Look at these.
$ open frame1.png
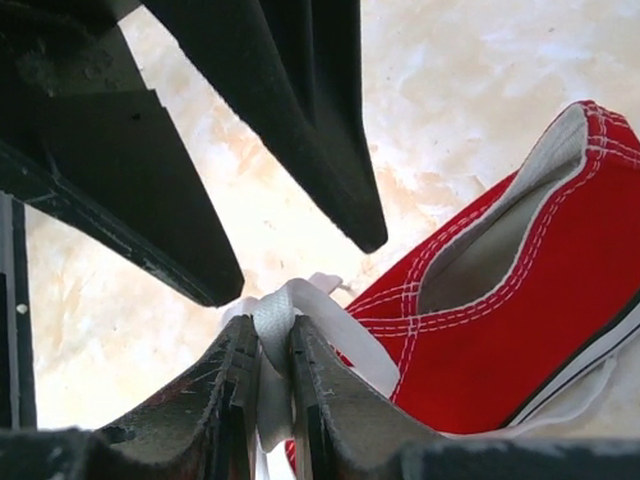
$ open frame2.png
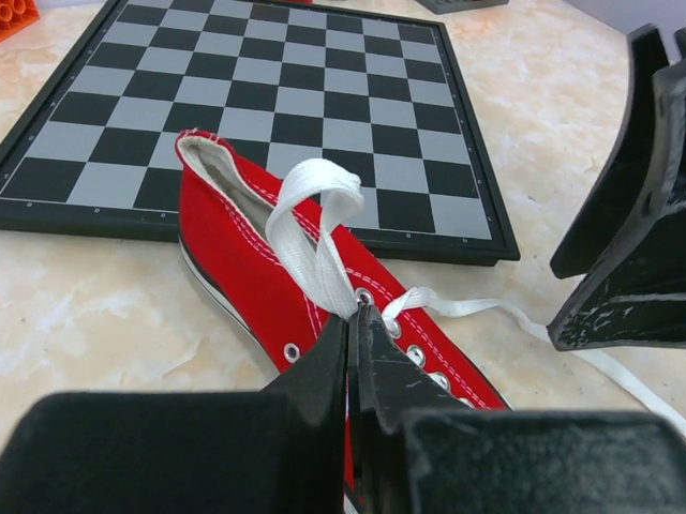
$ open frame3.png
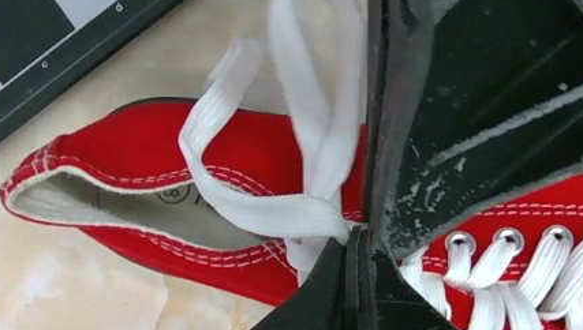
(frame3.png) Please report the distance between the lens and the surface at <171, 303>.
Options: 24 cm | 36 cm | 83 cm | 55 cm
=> 24 cm
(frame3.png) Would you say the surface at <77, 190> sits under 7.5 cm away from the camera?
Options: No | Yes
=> No
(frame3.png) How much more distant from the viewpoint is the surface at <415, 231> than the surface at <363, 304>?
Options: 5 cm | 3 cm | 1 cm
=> 5 cm
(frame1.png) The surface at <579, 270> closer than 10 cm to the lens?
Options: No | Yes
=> No
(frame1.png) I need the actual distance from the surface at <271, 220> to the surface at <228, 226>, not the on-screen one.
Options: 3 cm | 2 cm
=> 3 cm
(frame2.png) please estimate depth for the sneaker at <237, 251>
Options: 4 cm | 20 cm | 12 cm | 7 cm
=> 20 cm
